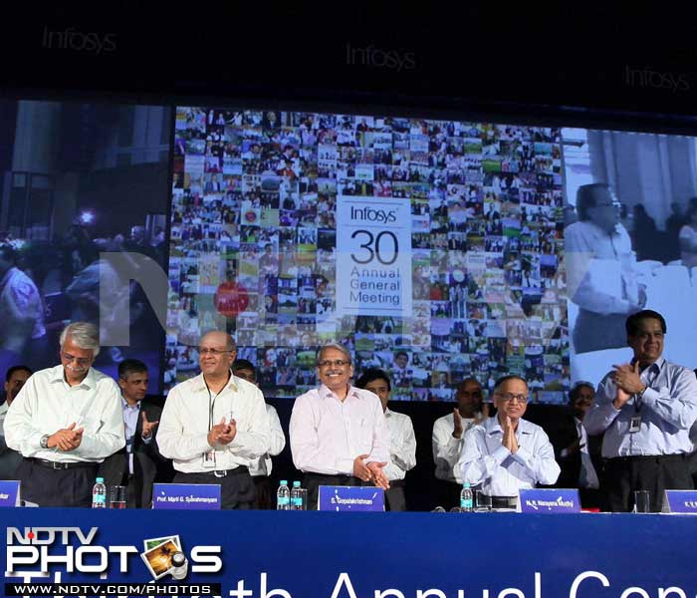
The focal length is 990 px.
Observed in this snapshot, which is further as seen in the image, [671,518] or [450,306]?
[450,306]

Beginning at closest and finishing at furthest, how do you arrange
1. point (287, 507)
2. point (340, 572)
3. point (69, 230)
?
point (340, 572) → point (287, 507) → point (69, 230)

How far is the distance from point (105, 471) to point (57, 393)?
0.62 metres

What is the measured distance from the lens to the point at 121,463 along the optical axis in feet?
14.8

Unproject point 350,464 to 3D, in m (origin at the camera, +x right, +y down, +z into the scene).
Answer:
(0.01, 0.70, 4.20)

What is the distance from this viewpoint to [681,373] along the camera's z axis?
4.33 metres

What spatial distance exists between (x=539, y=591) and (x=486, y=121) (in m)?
3.75

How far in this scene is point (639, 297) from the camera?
6172 mm

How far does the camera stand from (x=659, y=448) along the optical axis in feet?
14.1

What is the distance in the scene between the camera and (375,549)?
303 cm

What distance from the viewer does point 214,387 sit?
13.6ft

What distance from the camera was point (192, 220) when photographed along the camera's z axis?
5.91 m

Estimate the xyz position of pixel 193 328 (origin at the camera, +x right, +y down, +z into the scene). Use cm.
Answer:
(-91, 17, 584)

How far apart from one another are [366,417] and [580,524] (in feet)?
4.56

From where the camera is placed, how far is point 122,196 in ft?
19.3

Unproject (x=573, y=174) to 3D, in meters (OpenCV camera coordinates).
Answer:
(1.41, -0.78, 6.23)

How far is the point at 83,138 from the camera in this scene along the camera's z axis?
5891 millimetres

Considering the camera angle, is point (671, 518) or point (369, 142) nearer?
point (671, 518)

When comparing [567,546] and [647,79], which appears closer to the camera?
[567,546]

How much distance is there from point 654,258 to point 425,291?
1.48 m

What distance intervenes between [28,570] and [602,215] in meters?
4.41

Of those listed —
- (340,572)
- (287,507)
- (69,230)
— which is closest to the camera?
(340,572)

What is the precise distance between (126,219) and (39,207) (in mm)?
513
